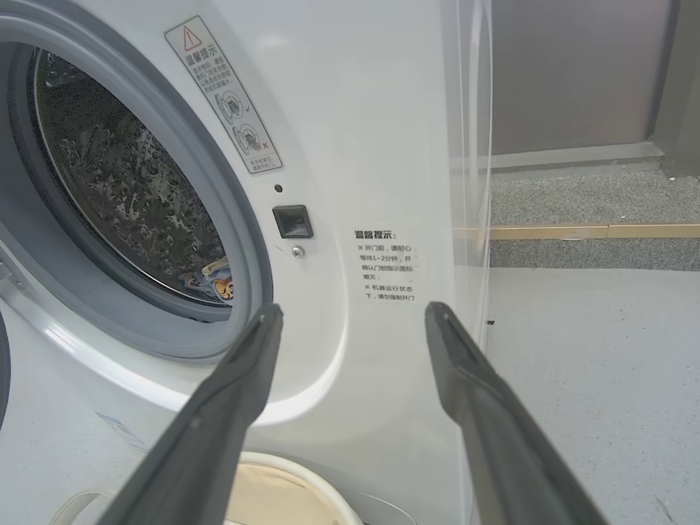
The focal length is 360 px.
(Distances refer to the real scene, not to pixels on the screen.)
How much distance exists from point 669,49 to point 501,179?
1.626ft

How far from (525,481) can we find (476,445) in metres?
0.013

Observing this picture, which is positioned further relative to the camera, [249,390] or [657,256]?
[657,256]

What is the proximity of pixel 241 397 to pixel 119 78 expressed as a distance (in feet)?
0.717

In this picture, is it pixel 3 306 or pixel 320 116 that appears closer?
pixel 320 116

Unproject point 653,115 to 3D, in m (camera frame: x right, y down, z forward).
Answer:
(0.820, -0.398, 0.928)

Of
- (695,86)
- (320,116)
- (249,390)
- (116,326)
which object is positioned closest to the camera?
(249,390)

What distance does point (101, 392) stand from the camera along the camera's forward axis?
1.682 ft

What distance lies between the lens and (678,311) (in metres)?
0.697

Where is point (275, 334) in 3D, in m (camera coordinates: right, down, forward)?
(-0.020, 0.019, 0.096)

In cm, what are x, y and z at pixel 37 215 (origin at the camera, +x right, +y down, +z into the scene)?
(-34.8, -5.2, 39.1)

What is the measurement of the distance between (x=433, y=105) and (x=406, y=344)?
146 millimetres

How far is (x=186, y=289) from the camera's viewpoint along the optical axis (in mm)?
479

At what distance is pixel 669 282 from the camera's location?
30.03 inches

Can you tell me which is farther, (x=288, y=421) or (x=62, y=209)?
(x=62, y=209)

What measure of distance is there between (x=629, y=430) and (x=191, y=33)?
0.738 m

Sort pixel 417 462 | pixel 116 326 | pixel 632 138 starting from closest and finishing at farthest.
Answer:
pixel 417 462 → pixel 116 326 → pixel 632 138

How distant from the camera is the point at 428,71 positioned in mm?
142

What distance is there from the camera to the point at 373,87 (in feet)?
0.494

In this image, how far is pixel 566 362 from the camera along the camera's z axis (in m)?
0.661

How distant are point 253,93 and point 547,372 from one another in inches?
27.04

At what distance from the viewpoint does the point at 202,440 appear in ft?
0.218

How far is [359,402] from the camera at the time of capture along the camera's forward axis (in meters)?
0.289
